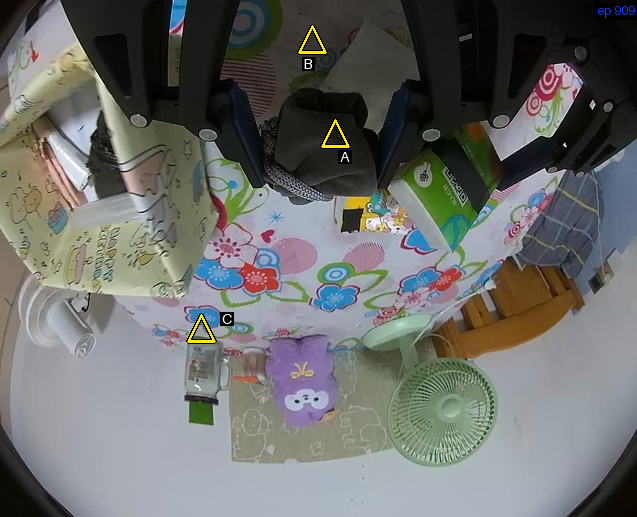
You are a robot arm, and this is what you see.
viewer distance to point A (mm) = 83
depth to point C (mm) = 408
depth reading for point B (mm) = 120
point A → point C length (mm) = 446
